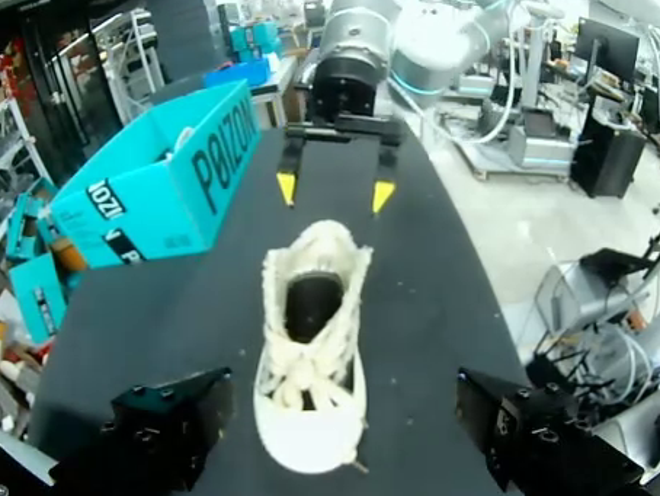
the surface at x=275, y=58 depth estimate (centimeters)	148.0
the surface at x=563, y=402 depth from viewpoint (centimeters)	5.8
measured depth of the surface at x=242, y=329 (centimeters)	33.6
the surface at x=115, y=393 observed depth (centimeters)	28.4
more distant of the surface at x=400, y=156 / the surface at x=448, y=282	surface at x=400, y=156
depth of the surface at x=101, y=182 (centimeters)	33.8
